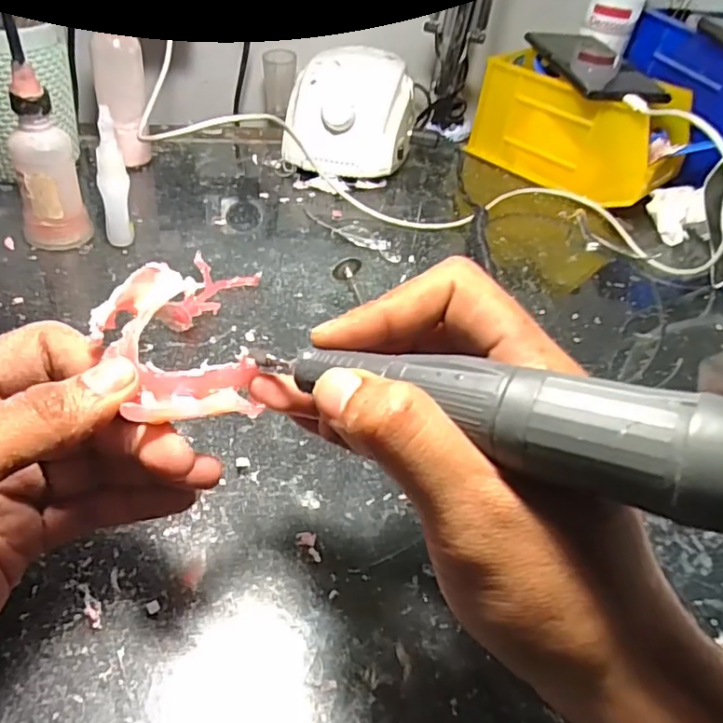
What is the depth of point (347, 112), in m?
0.484
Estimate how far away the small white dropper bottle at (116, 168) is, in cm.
38.7
